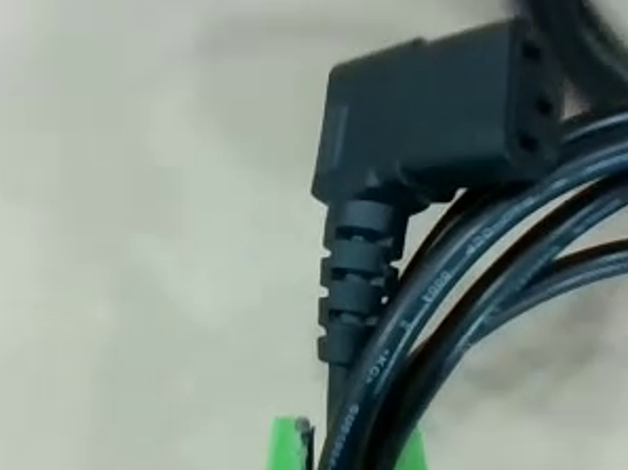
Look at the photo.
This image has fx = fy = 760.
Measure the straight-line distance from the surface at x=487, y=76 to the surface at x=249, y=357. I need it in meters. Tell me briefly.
Looks like 0.154 metres.
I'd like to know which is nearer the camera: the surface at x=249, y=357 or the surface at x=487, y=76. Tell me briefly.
That would be the surface at x=487, y=76.
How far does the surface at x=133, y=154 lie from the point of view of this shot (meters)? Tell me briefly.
About 0.217 metres from the camera.
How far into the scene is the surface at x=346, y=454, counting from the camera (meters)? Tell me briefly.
The surface at x=346, y=454 sits about 0.114 metres away.
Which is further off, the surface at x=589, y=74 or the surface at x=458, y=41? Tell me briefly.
My answer is the surface at x=589, y=74.
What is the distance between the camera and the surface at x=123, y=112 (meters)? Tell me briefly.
Roughly 0.213 metres from the viewpoint.
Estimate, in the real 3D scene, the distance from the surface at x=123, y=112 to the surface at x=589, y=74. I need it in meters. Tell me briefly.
approx 0.131 metres
